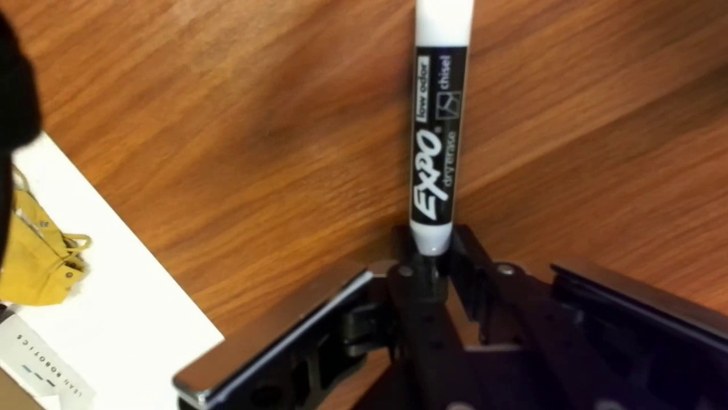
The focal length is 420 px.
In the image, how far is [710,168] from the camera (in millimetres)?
168

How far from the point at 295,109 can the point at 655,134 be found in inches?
5.57

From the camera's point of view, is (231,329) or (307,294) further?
(231,329)

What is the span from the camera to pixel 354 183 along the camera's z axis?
0.573 feet

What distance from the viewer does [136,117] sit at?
0.547ft

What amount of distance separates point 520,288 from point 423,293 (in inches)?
1.09

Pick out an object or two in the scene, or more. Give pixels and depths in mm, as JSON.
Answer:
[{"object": "marker", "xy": [438, 136], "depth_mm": 138}]

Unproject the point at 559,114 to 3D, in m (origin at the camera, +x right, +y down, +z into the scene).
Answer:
(0.075, -0.035, 0.162)

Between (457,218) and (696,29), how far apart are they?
108mm

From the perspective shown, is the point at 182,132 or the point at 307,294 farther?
the point at 182,132

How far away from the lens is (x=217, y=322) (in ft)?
0.665

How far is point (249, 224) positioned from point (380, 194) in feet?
0.193

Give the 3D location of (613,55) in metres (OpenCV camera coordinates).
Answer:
(0.091, -0.055, 0.153)

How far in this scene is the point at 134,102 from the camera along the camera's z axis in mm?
164

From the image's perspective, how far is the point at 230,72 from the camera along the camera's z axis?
0.159 metres

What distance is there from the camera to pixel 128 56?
0.158 meters

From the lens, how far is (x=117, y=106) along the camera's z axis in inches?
6.50

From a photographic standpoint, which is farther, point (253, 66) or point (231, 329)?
point (231, 329)
